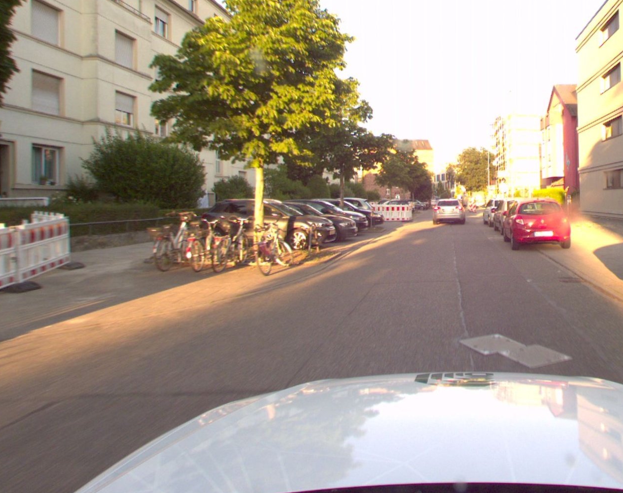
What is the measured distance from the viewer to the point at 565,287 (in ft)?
24.5

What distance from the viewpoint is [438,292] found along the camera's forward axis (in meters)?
7.61

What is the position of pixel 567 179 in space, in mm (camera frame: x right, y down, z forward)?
(26221, -6509, 44455)

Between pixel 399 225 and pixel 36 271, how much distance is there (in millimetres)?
19629

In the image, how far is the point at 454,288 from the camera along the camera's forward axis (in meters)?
7.87

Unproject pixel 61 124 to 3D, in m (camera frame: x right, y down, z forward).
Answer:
(-10.35, -5.41, 24.56)

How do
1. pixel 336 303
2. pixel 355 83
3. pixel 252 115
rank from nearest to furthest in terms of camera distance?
pixel 336 303 < pixel 355 83 < pixel 252 115

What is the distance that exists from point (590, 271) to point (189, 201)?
64.9ft

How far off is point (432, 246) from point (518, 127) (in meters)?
54.4

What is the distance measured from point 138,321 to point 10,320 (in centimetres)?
177

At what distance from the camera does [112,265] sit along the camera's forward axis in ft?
42.5

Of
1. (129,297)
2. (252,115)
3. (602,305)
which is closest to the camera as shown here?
(602,305)

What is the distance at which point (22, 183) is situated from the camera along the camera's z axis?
75.2ft

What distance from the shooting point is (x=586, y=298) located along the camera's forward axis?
6574 mm

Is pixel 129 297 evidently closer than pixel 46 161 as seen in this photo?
Yes

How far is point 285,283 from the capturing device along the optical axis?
33.1 ft

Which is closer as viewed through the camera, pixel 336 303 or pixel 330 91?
pixel 336 303

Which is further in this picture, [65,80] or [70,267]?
[65,80]

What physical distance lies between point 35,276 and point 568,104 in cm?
4682

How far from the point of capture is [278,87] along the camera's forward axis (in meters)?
12.4

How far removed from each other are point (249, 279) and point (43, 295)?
10.5ft

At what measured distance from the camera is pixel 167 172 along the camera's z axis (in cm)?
2334

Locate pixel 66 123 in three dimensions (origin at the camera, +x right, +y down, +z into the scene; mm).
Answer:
(-10268, -5546, 24780)
